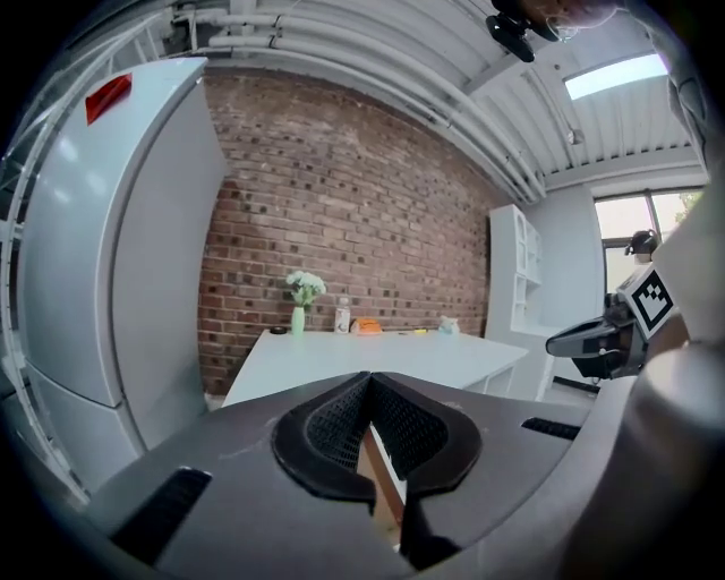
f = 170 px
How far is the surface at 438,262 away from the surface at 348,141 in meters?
Roughly 1.023 m in a straight line.
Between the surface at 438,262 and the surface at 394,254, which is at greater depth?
It's the surface at 438,262.
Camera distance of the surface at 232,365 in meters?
It's about 0.665 m away.
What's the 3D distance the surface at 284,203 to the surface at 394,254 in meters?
Estimated: 0.675 m.
